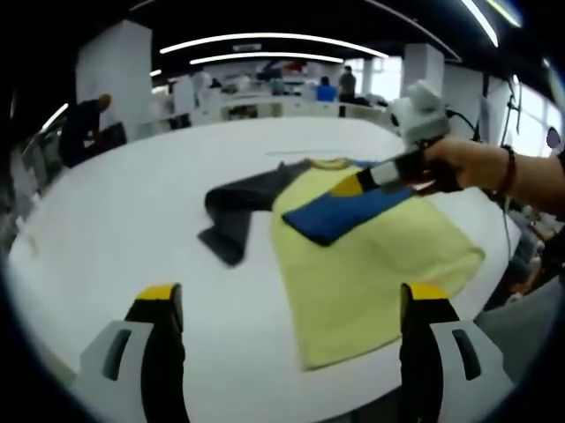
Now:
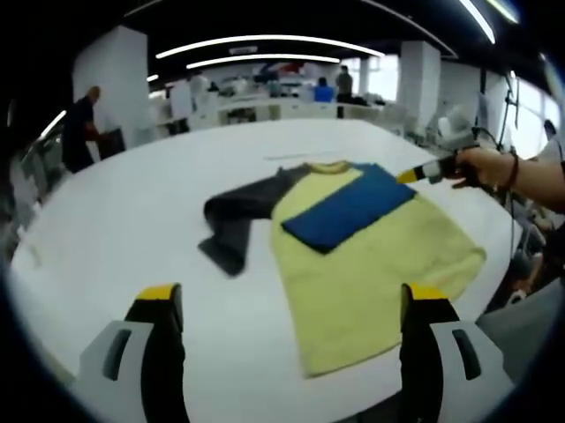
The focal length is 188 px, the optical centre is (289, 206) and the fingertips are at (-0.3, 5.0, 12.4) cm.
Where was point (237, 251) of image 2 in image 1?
[236, 241]
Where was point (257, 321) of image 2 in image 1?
[255, 311]
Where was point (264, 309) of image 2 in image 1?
[263, 300]
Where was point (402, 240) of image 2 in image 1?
[401, 236]
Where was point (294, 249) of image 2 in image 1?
[294, 241]
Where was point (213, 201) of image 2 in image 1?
[214, 192]
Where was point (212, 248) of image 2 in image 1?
[212, 238]
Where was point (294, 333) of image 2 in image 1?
[293, 325]
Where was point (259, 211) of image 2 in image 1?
[260, 203]
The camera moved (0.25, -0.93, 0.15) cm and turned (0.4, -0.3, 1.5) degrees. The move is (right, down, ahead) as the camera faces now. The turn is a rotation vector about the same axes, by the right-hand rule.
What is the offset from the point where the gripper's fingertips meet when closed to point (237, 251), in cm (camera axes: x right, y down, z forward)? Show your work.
Same point in image 1: (236, 241)
Lens distortion: small
Without the rotation = (236, 241) rotated by (-0.4, 0.3, -1.5) degrees = (238, 244)
Parallax in y = 244 − 251 = -7 px, too small to triangulate
Depth by eye ≈ 24.9 cm
Right of the camera ≈ -7.3 cm
Down from the camera ≈ 6.1 cm
Offset = (right, down, depth) − fingertips = (-7.3, 6.1, 24.9) − (-0.3, 5.0, 12.4) = (-7.0, 1.1, 12.5) cm
Would the fingertips close on that exact spot? no
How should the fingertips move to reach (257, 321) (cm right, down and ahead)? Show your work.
Same point in image 1: (255, 311)
Lens distortion: too large to triangulate
Depth by eye ≈ 17.5 cm
Right of the camera ≈ -3.5 cm
Down from the camera ≈ 12.5 cm
Offset = (right, down, depth) − fingertips = (-3.5, 12.5, 17.5) − (-0.3, 5.0, 12.4) = (-3.2, 7.5, 5.1) cm
Would the fingertips close on that exact spot? no
